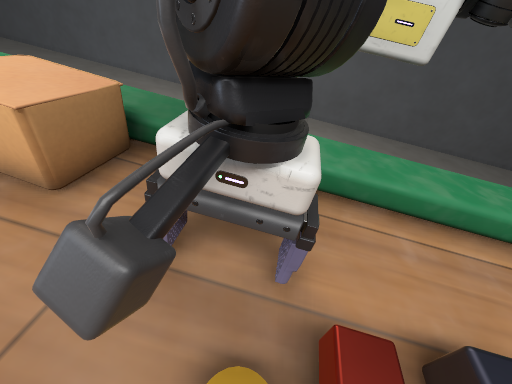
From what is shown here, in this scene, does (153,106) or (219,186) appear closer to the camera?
(219,186)

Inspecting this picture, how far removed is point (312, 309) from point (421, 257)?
16.6cm

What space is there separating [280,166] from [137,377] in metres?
0.156

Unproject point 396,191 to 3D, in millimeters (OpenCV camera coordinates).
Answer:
(188, -1, 302)

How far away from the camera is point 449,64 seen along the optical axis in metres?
2.585

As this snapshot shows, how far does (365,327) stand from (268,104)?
7.73 inches

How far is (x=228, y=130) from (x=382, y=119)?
11.675 ft

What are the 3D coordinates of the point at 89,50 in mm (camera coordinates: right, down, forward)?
(-2444, -2077, 3310)

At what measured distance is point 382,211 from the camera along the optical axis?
324 millimetres

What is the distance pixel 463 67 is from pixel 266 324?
3.695m

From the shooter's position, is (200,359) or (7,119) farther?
(7,119)

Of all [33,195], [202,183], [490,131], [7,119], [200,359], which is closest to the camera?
[202,183]

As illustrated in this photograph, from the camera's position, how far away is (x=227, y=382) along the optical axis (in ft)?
0.401

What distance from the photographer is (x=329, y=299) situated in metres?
0.204

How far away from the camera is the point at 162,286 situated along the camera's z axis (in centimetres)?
18.5

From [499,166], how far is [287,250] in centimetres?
447.3

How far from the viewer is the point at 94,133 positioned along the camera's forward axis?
259 millimetres

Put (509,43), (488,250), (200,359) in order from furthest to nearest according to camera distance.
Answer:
(509,43)
(488,250)
(200,359)

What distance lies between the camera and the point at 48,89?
0.219 meters

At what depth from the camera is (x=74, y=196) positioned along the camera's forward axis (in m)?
0.240

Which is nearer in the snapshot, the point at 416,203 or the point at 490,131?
the point at 416,203

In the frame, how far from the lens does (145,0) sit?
281.0 cm

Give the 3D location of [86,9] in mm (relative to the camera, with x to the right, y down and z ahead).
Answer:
(-2256, -2429, 3002)
